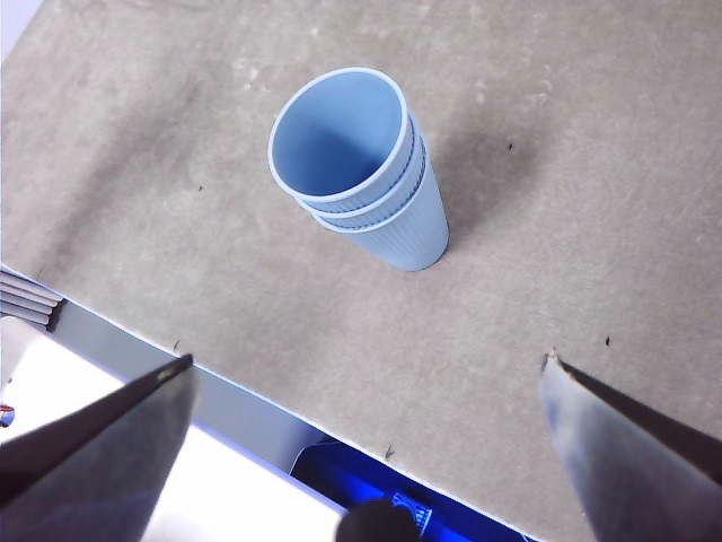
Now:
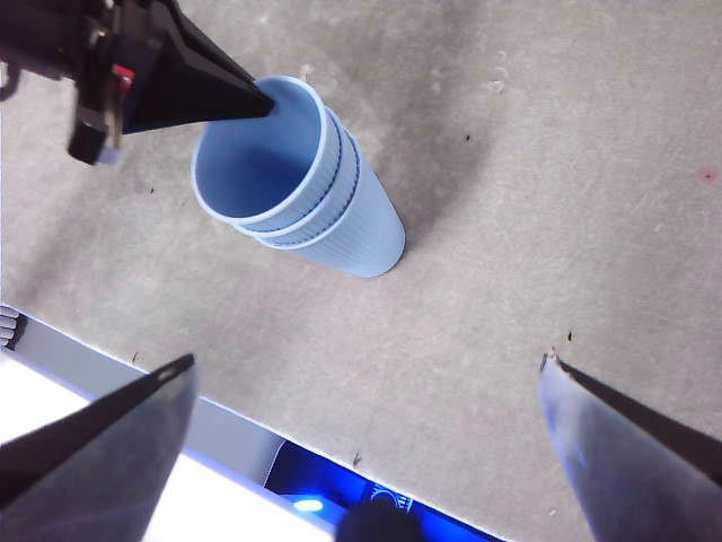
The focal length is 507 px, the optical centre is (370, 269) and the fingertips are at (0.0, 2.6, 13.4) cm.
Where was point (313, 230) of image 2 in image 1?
[375, 217]
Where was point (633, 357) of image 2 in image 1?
[670, 364]
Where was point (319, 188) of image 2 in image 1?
[391, 177]
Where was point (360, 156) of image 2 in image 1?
[426, 153]
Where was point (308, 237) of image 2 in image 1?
[369, 223]
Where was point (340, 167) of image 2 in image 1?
[410, 160]
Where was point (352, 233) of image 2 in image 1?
[408, 225]
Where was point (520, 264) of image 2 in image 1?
[559, 269]
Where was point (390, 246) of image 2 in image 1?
[435, 245]
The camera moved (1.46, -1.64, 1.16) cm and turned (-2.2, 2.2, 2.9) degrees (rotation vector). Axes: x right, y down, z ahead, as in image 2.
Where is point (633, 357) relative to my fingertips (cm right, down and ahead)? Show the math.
In image 1: (670, 364)
Lens distortion: small
With the camera's turn undone = (670, 364) rotated by (2.2, -2.2, -2.9) degrees = (646, 328)
Disparity in y = 328 - 357 = -29 px
Pixels from centre = 328 - 269 = 59 px
Depth = (focal length * move down - pixels from centre * move ahead) / disparity = (507 * (-1.64) - 59 * 1.16) / (-29) = (-831.48 - 68.44) / (-29) = -899.92 / (-29) = 31.0 cm
Right of the camera = (x - centre x) * depth / focal length = (633 - 370) * 31.0 / 507 = 16.1 cm
Down from the camera = (y - centre y) * depth / focal length = (357 - 269) * 31.0 / 507 = 5.4 cm
Offset = (right, down, depth) - fingertips = (16.1, 5.4, 31.0) - (0.0, 2.6, 13.4) = (16.1, 2.8, 17.6) cm
Would closing now pinch that exact spot? no
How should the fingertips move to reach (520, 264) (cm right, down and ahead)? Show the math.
In image 1: (559, 269)
Lens distortion: small
With the camera's turn undone = (559, 269) rotated by (2.2, -2.2, -2.9) degrees = (537, 241)
Disparity in y = 241 - 264 = -23 px
Pixels from centre = 241 - 269 = -28 px
Depth = (focal length * move down - pixels from centre * move ahead) / disparity = (507 * (-1.64) - (-28) * 1.16) / (-23) = (-831.48 - (-32.48)) / (-23) = -799 / (-23) = 34.7 cm
Right of the camera = (x - centre x) * depth / focal length = (520 - 370) * 34.7 / 507 = 10.3 cm
Down from the camera = (y - centre y) * depth / focal length = (264 - 269) * 34.7 / 507 = -0.3 cm
Offset = (right, down, depth) - fingertips = (10.3, -0.3, 34.7) - (0.0, 2.6, 13.4) = (10.3, -2.9, 21.3) cm
Would closing now pinch that exact spot? no
